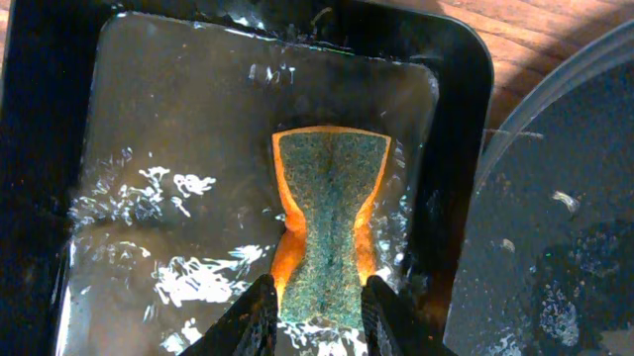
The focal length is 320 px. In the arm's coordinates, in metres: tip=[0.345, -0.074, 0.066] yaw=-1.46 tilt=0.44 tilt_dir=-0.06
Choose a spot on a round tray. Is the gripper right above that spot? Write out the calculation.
Round tray: pixel (560, 222)
Going straight down, the gripper lands at: (310, 256)
Offset right in the picture ≈ 0.138 m
Offset up in the picture ≈ 0.009 m
Picture right, in the arm's axes = (cos(yaw), sin(yaw)) = (cos(-1.46), sin(-1.46)) = (0.111, -0.994)
Picture up, in the arm's axes = (-sin(yaw), cos(yaw)) = (0.994, 0.111)
Move = offset right * picture right + offset up * picture up = 0.138 * (0.111, -0.994) + 0.009 * (0.994, 0.111) = (0.024, -0.136) m
New position = tip + move = (0.345, -0.074) + (0.024, -0.136) = (0.369, -0.210) m
Length of the move = sqrt(0.024^2 + (-0.136)^2) = 0.138 m
Lined up (within 0.02 m)? 0.138 >= 0.02, so no
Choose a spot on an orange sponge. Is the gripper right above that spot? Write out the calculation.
Orange sponge: pixel (332, 209)
Going straight down, the gripper lands at: (310, 256)
Offset right in the picture ≈ 0.008 m
Offset up in the picture ≈ 0.020 m
Picture right, in the arm's axes = (cos(yaw), sin(yaw)) = (cos(-1.46), sin(-1.46)) = (0.111, -0.994)
Picture up, in the arm's axes = (-sin(yaw), cos(yaw)) = (0.994, 0.111)
Move = offset right * picture right + offset up * picture up = 0.008 * (0.111, -0.994) + 0.020 * (0.994, 0.111) = (0.021, -0.006) m
New position = tip + move = (0.345, -0.074) + (0.021, -0.006) = (0.366, -0.080) m
Length of the move = sqrt(0.021^2 + (-0.006)^2) = 0.022 m
Lined up (within 0.02 m)? 0.022 >= 0.02, so no
